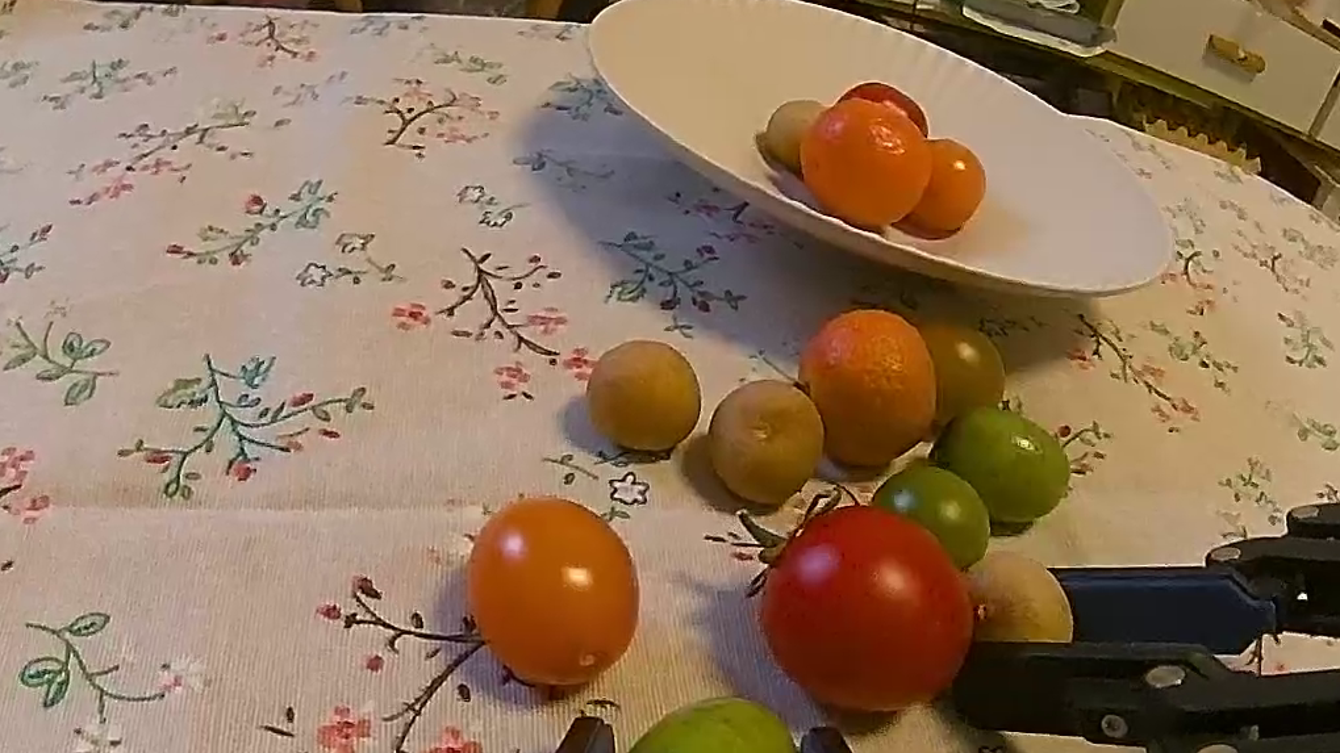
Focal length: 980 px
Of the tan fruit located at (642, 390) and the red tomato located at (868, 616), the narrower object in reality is the tan fruit.
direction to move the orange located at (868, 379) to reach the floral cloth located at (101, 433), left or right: left
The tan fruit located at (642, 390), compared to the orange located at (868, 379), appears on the left side in the image.
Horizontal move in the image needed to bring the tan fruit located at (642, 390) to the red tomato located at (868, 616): right.
